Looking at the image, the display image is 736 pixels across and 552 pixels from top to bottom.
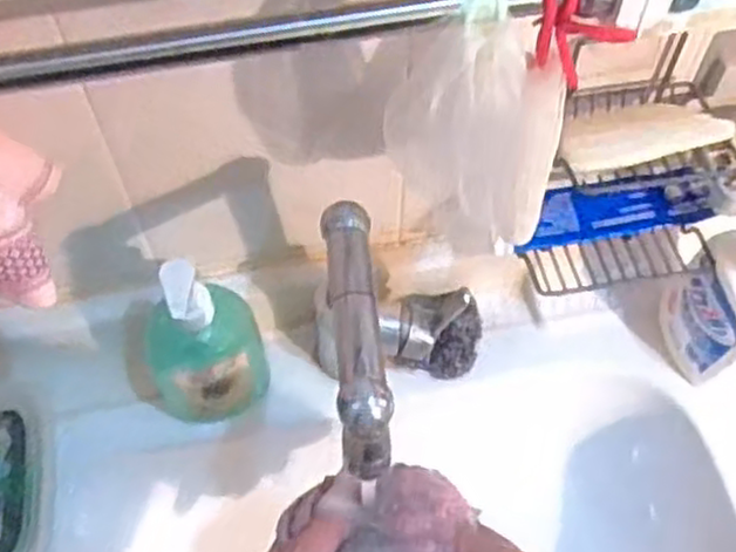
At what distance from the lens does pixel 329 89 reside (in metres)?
0.539

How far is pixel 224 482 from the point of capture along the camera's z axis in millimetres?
738

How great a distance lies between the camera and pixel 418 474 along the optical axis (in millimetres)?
529

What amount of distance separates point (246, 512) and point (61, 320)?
0.229 metres

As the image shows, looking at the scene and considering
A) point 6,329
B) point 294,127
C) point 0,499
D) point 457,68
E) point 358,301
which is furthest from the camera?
point 6,329

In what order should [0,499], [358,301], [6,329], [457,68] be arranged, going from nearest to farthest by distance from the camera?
[457,68]
[358,301]
[0,499]
[6,329]

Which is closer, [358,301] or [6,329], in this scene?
[358,301]

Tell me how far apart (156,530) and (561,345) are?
1.245ft

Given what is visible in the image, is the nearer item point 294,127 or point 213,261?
point 294,127

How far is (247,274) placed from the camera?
2.259 feet

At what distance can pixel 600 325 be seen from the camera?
73.6cm

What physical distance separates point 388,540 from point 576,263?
262 mm

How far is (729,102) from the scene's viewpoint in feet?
1.995

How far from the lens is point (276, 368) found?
0.698 meters

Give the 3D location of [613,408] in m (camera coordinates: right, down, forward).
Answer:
(0.211, 0.114, 0.750)

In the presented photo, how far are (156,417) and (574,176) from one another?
0.379 metres

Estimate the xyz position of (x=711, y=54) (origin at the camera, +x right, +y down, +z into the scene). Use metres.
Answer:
(0.229, -0.148, 0.579)

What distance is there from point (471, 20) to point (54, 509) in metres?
0.474

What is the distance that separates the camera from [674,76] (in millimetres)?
582

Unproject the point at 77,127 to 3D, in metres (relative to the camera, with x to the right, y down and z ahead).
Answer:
(-0.182, -0.093, 0.522)

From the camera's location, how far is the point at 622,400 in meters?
0.746

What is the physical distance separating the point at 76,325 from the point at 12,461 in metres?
0.114

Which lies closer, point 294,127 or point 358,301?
point 358,301
